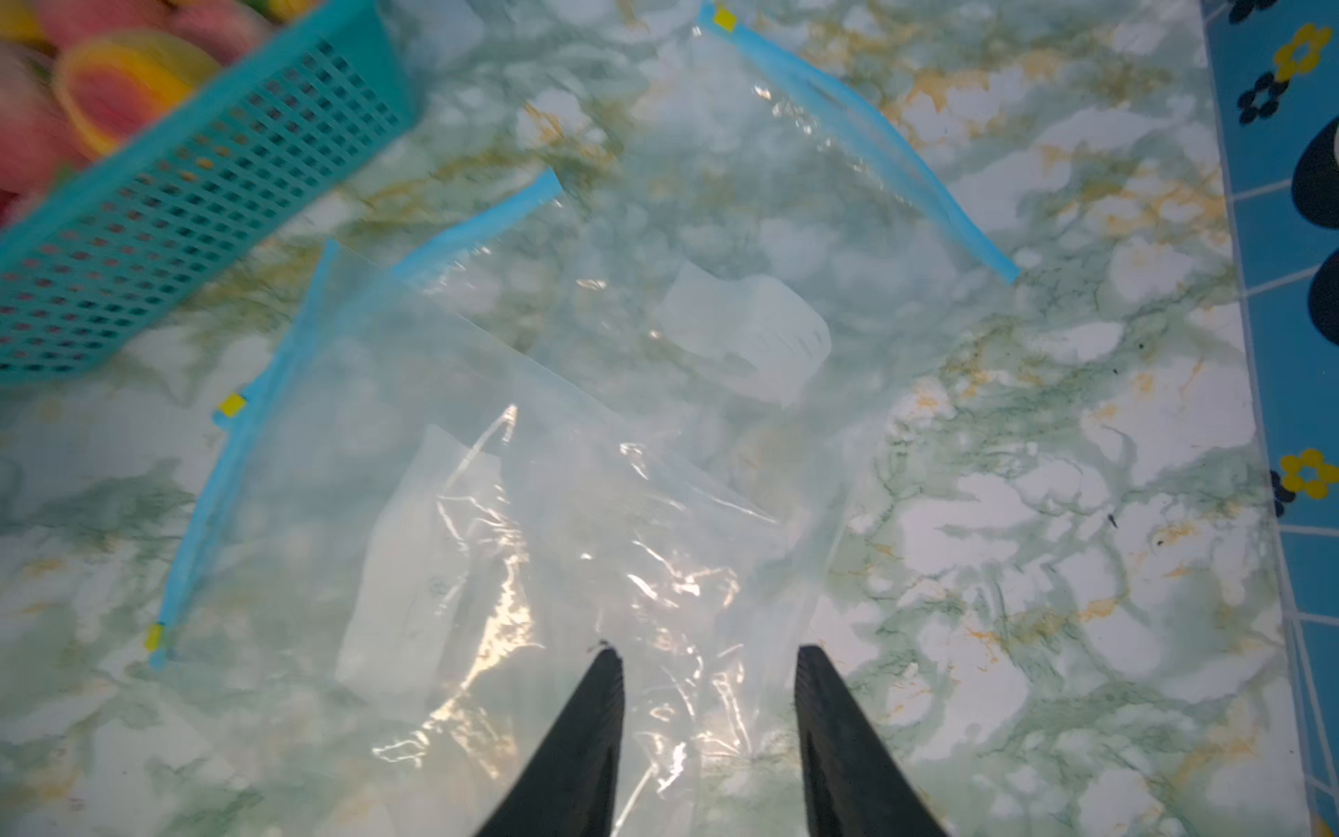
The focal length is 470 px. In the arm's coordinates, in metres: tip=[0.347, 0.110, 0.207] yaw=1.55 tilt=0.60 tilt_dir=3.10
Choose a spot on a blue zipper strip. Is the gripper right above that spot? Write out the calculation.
Blue zipper strip: pixel (820, 94)
Where the gripper would land: (692, 544)
Offset right in the image ≈ 0.085 m
Offset up in the image ≈ 0.282 m
Image right, in the arm's axes = (cos(yaw), sin(yaw)) = (cos(1.55), sin(1.55)) = (0.021, 1.000)
Image up, in the arm's axes = (-sin(yaw), cos(yaw)) = (-1.000, 0.021)
Move = offset right × image right + offset up × image up = 0.085 × (0.021, 1.000) + 0.282 × (-1.000, 0.021) = (-0.280, 0.091) m
New position = tip + move = (0.347, 0.110) + (-0.280, 0.091) = (0.067, 0.201) m
Length of the move = √((-0.280)² + 0.091²) = 0.294 m
Lined up (within 0.02 m)? 0.294 ≥ 0.02, so no
